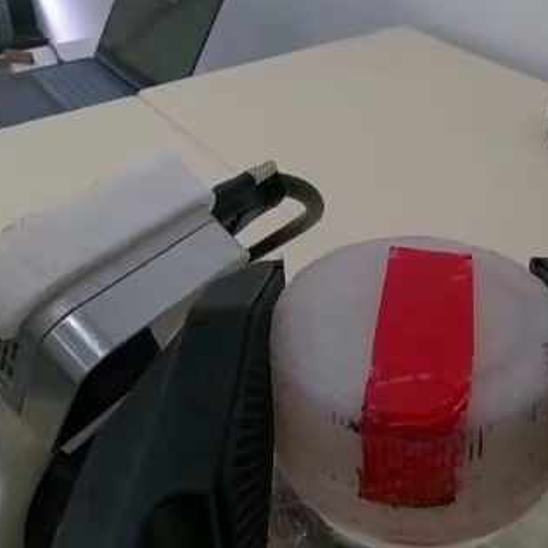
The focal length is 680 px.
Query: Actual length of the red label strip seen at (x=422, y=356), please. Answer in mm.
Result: 32 mm
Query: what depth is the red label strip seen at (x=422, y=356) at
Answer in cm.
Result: 7.6 cm
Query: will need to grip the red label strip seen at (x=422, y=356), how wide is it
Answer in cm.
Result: 1.1 cm
